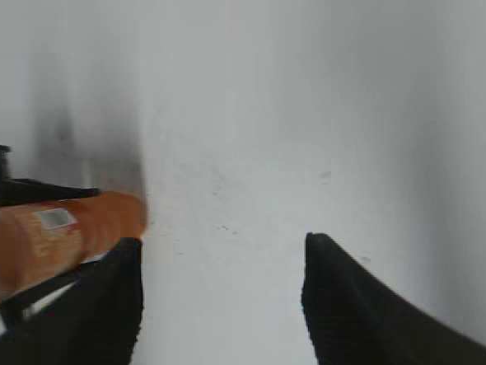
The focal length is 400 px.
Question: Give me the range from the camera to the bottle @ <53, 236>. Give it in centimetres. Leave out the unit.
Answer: 29.0

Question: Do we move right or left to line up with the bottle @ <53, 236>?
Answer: left

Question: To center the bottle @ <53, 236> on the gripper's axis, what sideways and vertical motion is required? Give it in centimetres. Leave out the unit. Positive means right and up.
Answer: [-11.9, -8.2]

